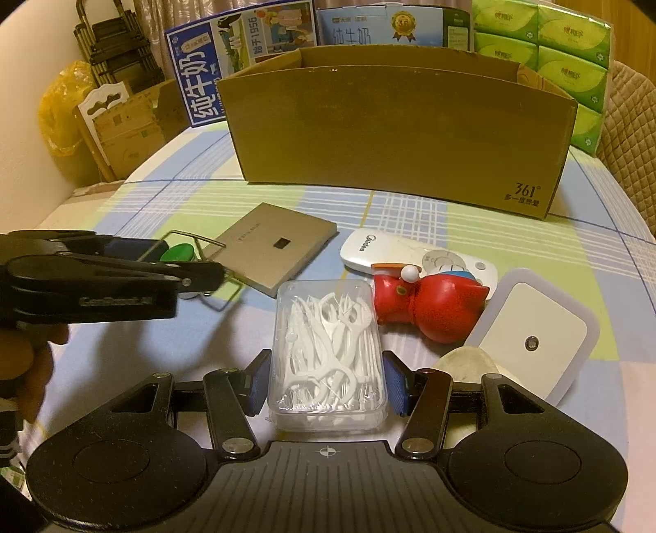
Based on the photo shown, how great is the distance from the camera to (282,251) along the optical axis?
23.7 cm

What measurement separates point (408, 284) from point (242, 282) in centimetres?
12.7

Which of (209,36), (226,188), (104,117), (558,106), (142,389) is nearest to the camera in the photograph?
(142,389)

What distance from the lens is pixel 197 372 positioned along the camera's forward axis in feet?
0.59

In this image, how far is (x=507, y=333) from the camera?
133 millimetres

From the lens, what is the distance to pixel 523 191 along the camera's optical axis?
23.3 centimetres

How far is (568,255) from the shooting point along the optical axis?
0.21 meters

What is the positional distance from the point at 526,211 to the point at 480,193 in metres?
0.05

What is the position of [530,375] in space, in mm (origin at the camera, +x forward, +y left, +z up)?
(123, -100, -46)

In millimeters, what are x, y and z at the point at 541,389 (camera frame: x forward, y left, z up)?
(120, -107, -53)

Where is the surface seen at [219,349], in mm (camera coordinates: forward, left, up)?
(191, 72, -43)

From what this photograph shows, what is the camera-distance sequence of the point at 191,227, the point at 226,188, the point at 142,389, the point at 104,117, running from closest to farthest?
the point at 142,389 → the point at 191,227 → the point at 226,188 → the point at 104,117

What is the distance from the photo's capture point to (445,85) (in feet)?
0.62

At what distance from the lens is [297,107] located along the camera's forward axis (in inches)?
9.64

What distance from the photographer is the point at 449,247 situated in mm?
236

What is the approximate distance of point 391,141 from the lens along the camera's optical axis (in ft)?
0.81

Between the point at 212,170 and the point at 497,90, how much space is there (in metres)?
0.35

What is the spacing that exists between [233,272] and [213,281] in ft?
0.19

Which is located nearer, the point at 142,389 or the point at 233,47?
the point at 142,389

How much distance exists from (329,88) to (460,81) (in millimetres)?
108

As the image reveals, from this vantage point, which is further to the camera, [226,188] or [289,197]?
[226,188]

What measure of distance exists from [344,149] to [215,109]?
0.39m

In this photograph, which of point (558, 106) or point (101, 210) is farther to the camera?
point (101, 210)
